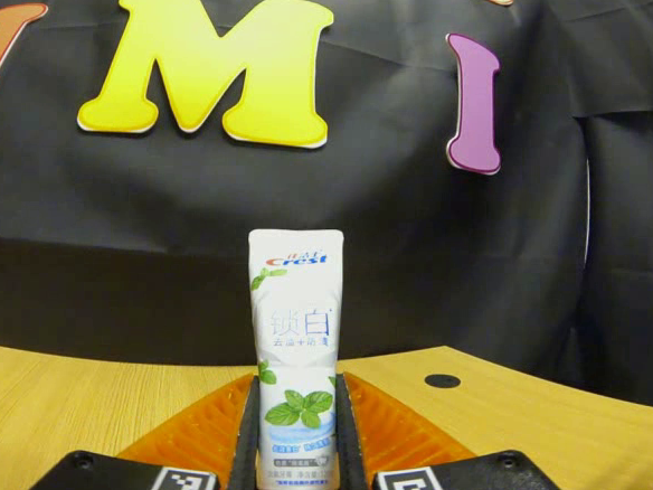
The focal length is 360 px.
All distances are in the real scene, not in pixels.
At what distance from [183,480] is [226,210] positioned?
40.5cm

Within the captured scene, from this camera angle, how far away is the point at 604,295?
0.64 m

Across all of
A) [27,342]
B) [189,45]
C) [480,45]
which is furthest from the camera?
[480,45]

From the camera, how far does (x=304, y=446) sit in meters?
0.12

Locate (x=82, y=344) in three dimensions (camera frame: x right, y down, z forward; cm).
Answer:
(-31.0, 14.6, 36.5)

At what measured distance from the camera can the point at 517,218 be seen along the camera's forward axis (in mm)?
646

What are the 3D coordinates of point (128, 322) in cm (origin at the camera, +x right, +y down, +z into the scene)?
(-24.8, 11.3, 39.2)

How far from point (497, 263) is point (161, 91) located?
658mm

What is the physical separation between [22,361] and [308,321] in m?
0.40

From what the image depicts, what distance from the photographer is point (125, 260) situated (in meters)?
0.39

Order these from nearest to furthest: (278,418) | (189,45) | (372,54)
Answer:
(278,418) → (189,45) → (372,54)

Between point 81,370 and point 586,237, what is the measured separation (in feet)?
3.32

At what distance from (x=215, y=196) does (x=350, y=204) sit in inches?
7.49

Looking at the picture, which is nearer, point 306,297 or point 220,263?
point 306,297

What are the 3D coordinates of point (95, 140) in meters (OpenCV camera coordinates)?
(-0.293, -0.152, 0.371)

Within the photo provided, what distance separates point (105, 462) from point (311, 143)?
47.6 centimetres

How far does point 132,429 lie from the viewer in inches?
9.32

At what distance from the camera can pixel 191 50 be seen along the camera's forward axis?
0.41 meters

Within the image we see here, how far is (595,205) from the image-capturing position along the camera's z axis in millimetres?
676

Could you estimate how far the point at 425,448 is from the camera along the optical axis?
0.09 meters

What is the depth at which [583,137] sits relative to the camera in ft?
2.27

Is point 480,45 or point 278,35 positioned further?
point 480,45

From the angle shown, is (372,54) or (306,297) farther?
(372,54)
